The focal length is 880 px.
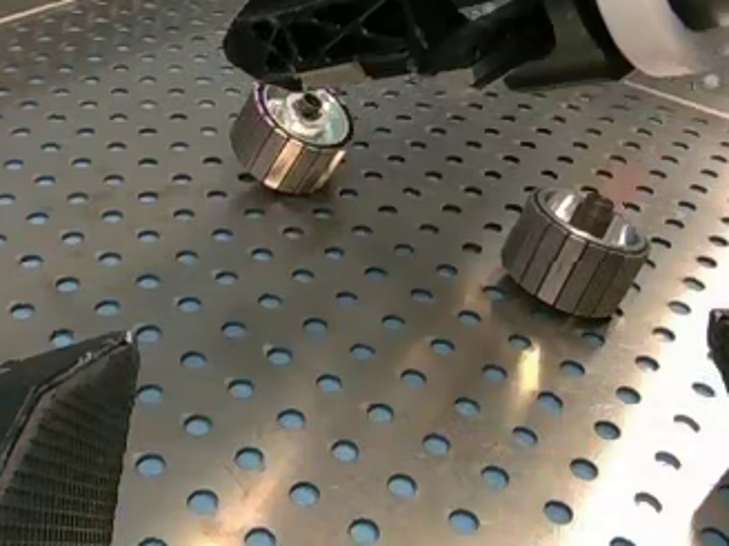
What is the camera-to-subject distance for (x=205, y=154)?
1.039ft

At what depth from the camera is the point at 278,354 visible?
0.242 metres

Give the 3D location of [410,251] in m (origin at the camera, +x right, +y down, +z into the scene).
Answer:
(0.015, -0.007, 0.286)

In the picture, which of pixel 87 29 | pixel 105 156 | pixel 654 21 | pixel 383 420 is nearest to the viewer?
pixel 654 21

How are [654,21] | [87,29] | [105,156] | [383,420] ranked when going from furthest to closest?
[87,29] > [105,156] > [383,420] > [654,21]

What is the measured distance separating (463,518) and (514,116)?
20.6cm

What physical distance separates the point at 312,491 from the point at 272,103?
5.25 inches

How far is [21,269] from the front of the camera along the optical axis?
0.836ft

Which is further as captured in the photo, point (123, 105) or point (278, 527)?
point (123, 105)

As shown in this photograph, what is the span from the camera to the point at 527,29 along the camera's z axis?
0.678ft

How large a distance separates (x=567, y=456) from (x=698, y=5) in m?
0.112

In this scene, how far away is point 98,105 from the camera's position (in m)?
0.335

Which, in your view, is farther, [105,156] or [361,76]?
[105,156]

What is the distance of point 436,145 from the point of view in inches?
13.35

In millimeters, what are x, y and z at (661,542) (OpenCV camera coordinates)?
(69, 63, 206)

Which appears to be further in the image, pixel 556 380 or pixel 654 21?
pixel 556 380

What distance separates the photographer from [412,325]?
0.255 m

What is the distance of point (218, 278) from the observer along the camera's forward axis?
265mm

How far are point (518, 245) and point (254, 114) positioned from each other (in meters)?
0.095

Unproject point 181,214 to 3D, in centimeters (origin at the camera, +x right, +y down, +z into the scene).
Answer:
(-6.1, -2.0, 28.8)

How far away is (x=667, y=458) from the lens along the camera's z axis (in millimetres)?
228

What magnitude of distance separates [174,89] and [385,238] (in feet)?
0.411

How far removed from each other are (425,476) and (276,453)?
0.036 metres
